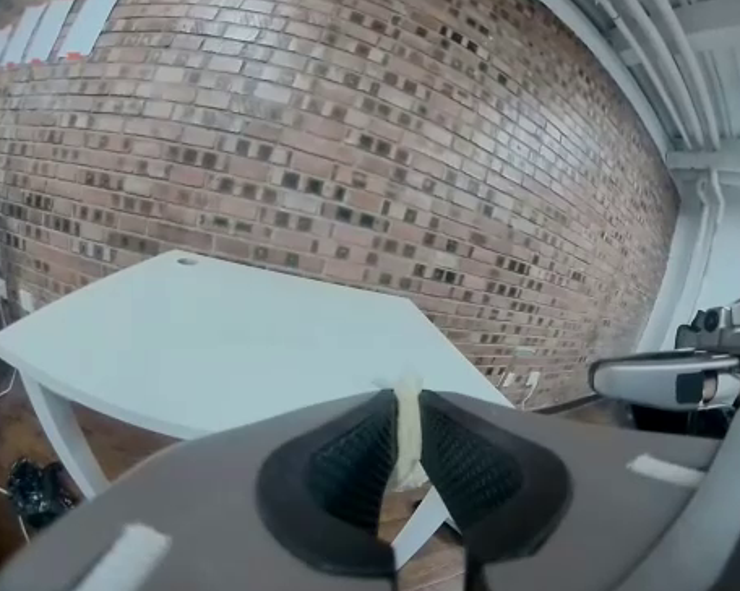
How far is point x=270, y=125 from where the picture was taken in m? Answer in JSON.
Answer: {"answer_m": 0.614}
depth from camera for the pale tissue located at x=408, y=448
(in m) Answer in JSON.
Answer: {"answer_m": 0.109}
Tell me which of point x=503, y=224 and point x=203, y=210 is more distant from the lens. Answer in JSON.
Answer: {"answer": "point x=503, y=224"}
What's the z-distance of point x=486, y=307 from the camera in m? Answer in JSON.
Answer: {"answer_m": 0.996}
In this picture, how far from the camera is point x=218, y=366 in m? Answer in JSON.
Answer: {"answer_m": 0.319}
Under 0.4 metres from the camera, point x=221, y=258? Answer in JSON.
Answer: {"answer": false}
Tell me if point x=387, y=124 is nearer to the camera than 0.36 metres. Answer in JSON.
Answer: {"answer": false}
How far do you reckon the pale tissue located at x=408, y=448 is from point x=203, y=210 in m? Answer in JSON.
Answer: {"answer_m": 0.830}
